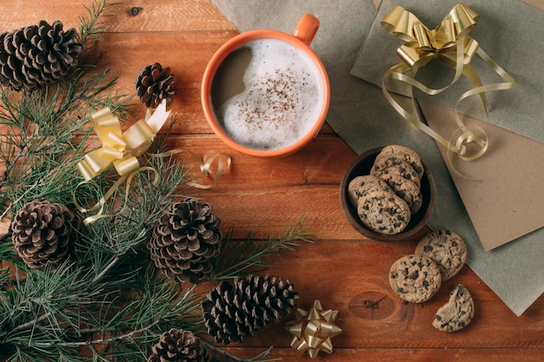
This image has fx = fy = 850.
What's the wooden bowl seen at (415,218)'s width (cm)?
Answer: 8.5
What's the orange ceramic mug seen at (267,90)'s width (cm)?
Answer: 11.4
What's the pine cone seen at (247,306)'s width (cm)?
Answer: 5.1
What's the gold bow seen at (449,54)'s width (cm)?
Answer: 9.7
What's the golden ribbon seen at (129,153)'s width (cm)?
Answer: 9.4
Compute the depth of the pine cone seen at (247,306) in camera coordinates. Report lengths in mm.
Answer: 739
